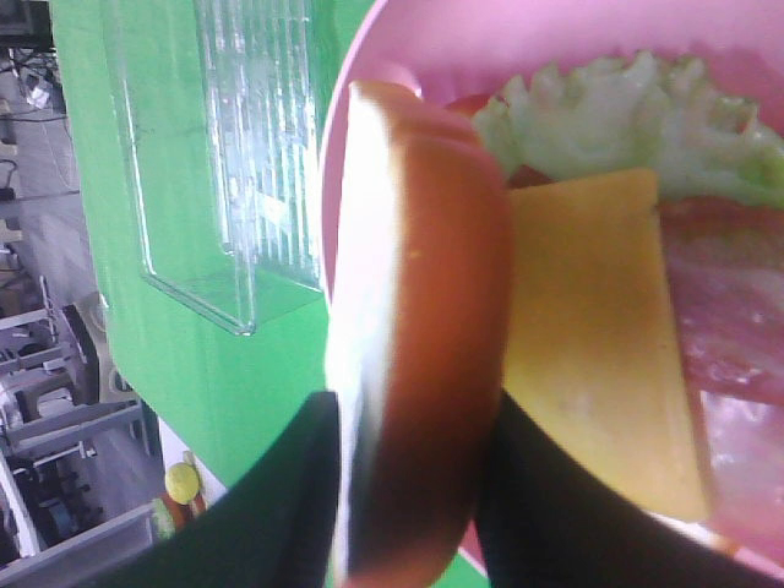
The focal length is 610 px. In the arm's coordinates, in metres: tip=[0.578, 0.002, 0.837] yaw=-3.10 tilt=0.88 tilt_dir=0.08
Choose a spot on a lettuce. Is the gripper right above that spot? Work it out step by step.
Lettuce: at (652, 110)
Spot straight below the gripper: (570, 337)
Error right in the picture ≈ 0.004 m
Error up in the picture ≈ 0.056 m
Picture right, in the arm's axes = (cos(yaw), sin(yaw)) = (cos(-3.10), sin(-3.10)) = (-0.999, -0.042)
Picture up, in the arm's axes = (-sin(yaw), cos(yaw)) = (0.042, -0.999)
Move = error right × picture right + error up × picture up = 0.004 × (-0.999, -0.042) + 0.056 × (0.042, -0.999) = (-0.002, -0.056) m
Goal = tip + move = (0.578, 0.002) + (-0.002, -0.056) = (0.576, -0.054) m
Distance to move = √((-0.002)² + (-0.056)²) = 0.056 m
Lined up (within 0.02 m)? 0.056 ≥ 0.02, so no
